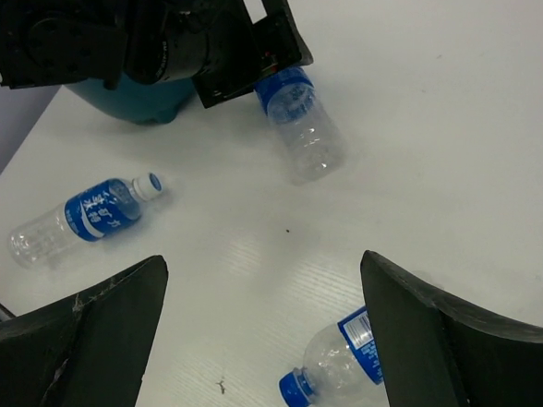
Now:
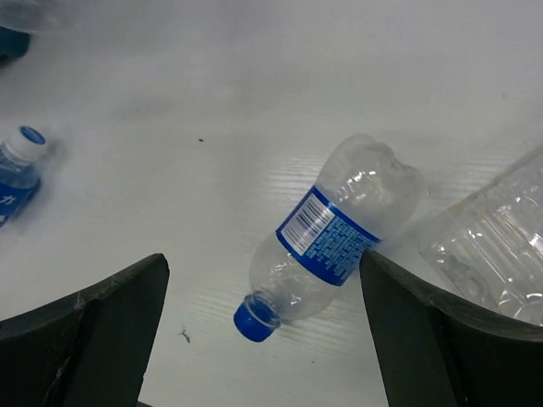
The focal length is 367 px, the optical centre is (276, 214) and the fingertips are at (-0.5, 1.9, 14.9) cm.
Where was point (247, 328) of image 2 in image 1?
[290, 395]
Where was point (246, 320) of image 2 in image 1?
[290, 388]
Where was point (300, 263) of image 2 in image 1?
[354, 355]
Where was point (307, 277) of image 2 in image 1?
[355, 368]
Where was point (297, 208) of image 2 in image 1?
[360, 311]
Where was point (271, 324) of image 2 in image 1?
[310, 399]
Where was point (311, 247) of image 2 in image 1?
[366, 346]
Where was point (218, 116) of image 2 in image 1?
[308, 217]
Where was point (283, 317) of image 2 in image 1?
[324, 396]
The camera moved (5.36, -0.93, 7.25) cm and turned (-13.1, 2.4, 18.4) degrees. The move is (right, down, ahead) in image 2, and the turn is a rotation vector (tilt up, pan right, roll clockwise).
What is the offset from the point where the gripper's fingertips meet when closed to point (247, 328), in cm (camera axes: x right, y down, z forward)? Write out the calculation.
Match in image 1: (290, 395)
Lens distortion: small
With the camera's turn undone = (290, 395) rotated by (13.1, -2.4, -18.4) degrees = (314, 291)
Parallax in x = 314 - 247 = 67 px
Pixels from centre = 314 - 276 = 38 px
Depth = (focal length * move right - pixels from centre * move ahead) / parallax = (367 * 5.36 - 38 * 7.25) / 67 = (1967.12 - 275.5) / 67 = 1691.62 / 67 = 25.2 cm
Right of the camera = (x - centre x) * depth / focal length = (247 - 276) * 25.2 / 367 = -2.0 cm
Down from the camera = (y - centre y) * depth / focal length = (328 - 214) * 25.2 / 367 = 7.8 cm
Offset = (right, down, depth) - fingertips = (-2.0, 7.8, 25.2) - (-0.5, 1.9, 14.9) = (-1.5, 5.9, 10.3) cm
Between the fingers? no
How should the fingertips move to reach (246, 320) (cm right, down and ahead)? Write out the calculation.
Match in image 1: (290, 388)
Lens distortion: small
With the camera's turn undone = (290, 388) rotated by (13.1, -2.4, -18.4) degrees = (312, 285)
Parallax in x = 312 - 246 = 66 px
Pixels from centre = 312 - 276 = 36 px
Depth = (focal length * move right - pixels from centre * move ahead) / parallax = (367 * 5.36 - 36 * 7.25) / 66 = (1967.12 - 261) / 66 = 1706.12 / 66 = 25.9 cm
Right of the camera = (x - centre x) * depth / focal length = (246 - 276) * 25.9 / 367 = -2.1 cm
Down from the camera = (y - centre y) * depth / focal length = (320 - 214) * 25.9 / 367 = 7.5 cm
Offset = (right, down, depth) - fingertips = (-2.1, 7.5, 25.9) - (-0.5, 1.9, 14.9) = (-1.6, 5.6, 11.0) cm
Between the fingers? no
